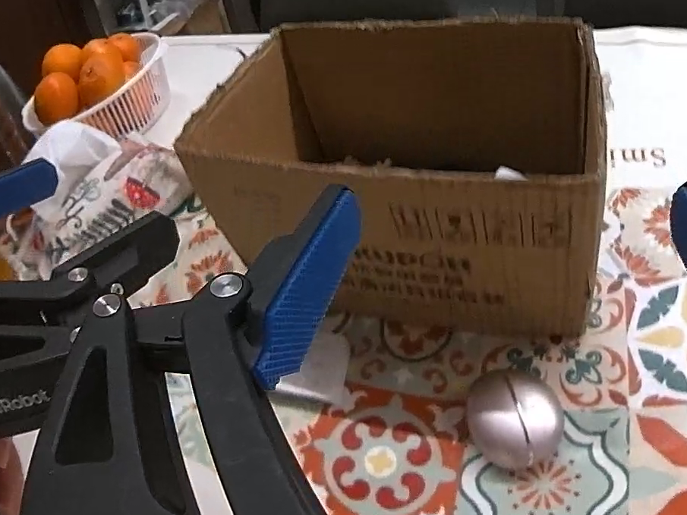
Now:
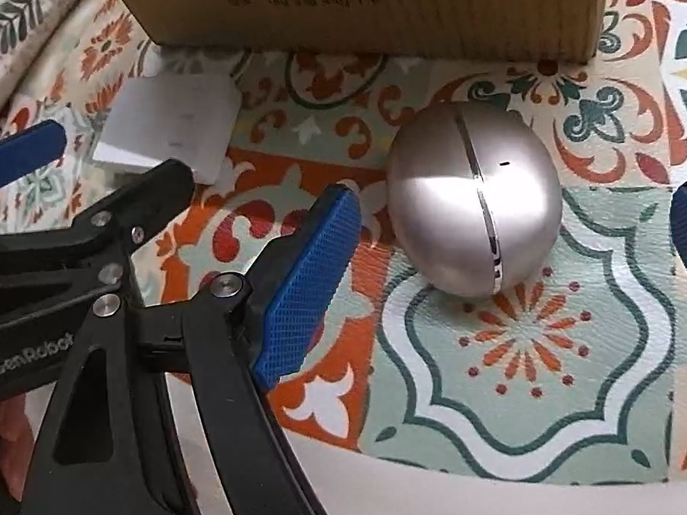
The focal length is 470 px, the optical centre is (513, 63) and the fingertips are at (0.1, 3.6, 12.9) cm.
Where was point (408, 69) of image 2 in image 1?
[467, 340]
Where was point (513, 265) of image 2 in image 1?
[537, 451]
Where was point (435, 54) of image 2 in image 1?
[484, 332]
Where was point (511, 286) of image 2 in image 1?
[536, 462]
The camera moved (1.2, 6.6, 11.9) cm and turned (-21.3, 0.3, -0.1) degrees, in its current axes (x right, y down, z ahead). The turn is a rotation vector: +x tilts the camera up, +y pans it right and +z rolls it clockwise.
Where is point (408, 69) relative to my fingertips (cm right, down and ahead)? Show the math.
Same point in image 1: (467, 340)
Lens distortion: too large to triangulate
Estimated depth ≈ 18.6 cm
Right of the camera = (x - centre x) · depth / focal length = (408 - 513) · 18.6 / 470 = -4.2 cm
Down from the camera = (y - centre y) · depth / focal length = (69 - 63) · 18.6 / 470 = 0.2 cm
Offset = (right, down, depth) - fingertips = (-4.2, 0.2, 18.6) - (0.1, 3.6, 12.9) = (-4.3, -3.4, 5.7) cm
Between the fingers? no
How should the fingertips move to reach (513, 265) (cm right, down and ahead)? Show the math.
Same point in image 1: (537, 451)
Lens distortion: too large to triangulate
Estimated depth ≈ 11.7 cm
Right of the camera ≈ 0.0 cm
Down from the camera ≈ 5.4 cm
Offset = (right, down, depth) - fingertips = (0.0, 5.4, 11.7) - (0.1, 3.6, 12.9) = (-0.1, 1.8, -1.2) cm
Between the fingers? maybe
